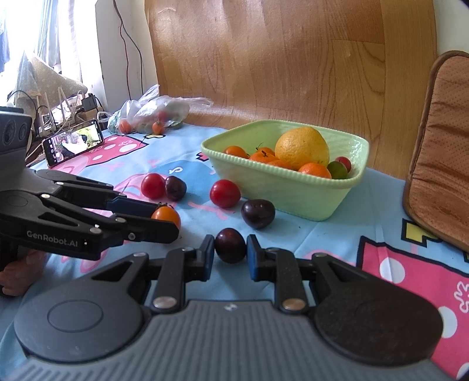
From the camera's viewpoint, would 'go right of the phone' be a good hint for finding the red cherry tomato at pixel (225, 195)?
Options: no | yes
=> yes
To stop the red cherry tomato at pixel (225, 195) from being pushed sideways into the phone, which side of the red cherry tomato at pixel (225, 195) should a stopper go on, left or right, as the camera sees it?
Options: left | right
=> left
Stretching a string straight from the camera to each, which of the red cherry tomato at pixel (225, 195) or the phone needs less string?
Options: the phone | the red cherry tomato
=> the red cherry tomato
Which of the red cherry tomato at pixel (225, 195) or the phone could a straight wire from the camera reach only using the longer length?
Options: the red cherry tomato | the phone
=> the phone
